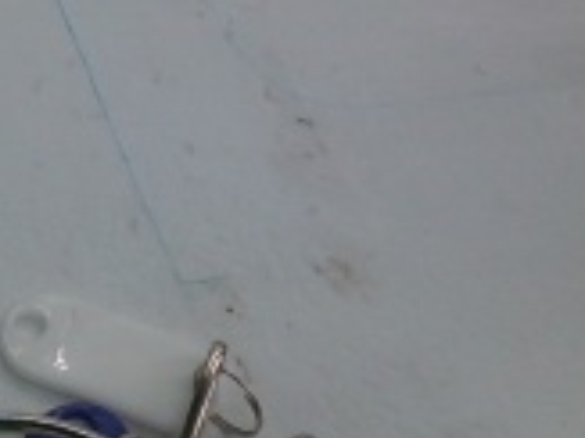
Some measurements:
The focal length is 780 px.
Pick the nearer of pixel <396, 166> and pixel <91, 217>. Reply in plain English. In the comparison between pixel <396, 166> and pixel <91, 217>, the closer to the camera is pixel <91, 217>.
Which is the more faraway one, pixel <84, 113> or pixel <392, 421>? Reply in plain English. Of the two, pixel <84, 113> and pixel <392, 421>, the farther is pixel <84, 113>.
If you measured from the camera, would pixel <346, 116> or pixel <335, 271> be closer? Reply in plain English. Weighing pixel <346, 116> against pixel <335, 271> for camera distance, the nearer is pixel <335, 271>.
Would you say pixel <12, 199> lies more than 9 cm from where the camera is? Yes
